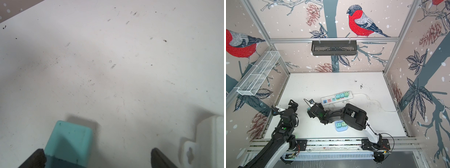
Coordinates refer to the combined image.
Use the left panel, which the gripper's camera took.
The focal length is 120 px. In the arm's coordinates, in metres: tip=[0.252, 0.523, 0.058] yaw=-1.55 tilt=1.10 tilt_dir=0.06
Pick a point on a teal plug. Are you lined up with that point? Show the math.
Teal plug: pixel (69, 152)
Spot straight below the gripper: (99, 160)
Error right in the image ≈ -0.026 m
Error up in the image ≈ 0.004 m
Image right, in the arm's axes = (cos(yaw), sin(yaw)) = (cos(-1.55), sin(-1.55)) = (0.021, -1.000)
Image up, in the arm's axes = (-sin(yaw), cos(yaw)) = (1.000, 0.021)
Move = error right · image right + error up · image up = -0.026 · (0.021, -1.000) + 0.004 · (1.000, 0.021) = (0.003, 0.026) m
New position = tip + move = (0.252, 0.523) + (0.003, 0.026) = (0.255, 0.549) m
Distance to move = √(0.003² + 0.026²) = 0.026 m
Lined up (within 0.02 m)? 0.026 ≥ 0.02, so no
